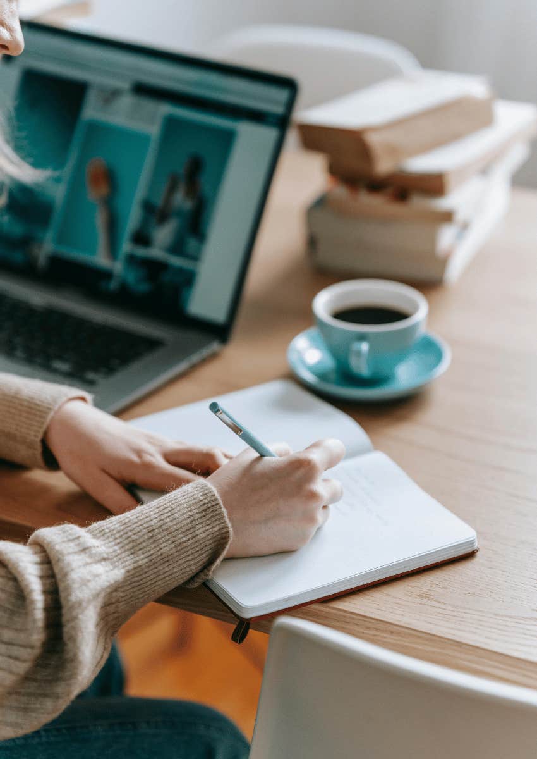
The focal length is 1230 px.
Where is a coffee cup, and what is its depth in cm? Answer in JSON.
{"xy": [370, 325], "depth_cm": 115.7}
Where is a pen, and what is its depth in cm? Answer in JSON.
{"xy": [241, 430], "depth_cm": 95.6}
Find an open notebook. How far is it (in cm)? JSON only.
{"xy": [352, 526], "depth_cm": 95.2}
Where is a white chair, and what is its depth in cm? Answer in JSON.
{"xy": [316, 57], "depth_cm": 192.8}
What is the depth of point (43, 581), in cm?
87.6
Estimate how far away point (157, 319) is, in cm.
127.4
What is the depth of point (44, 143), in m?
1.326
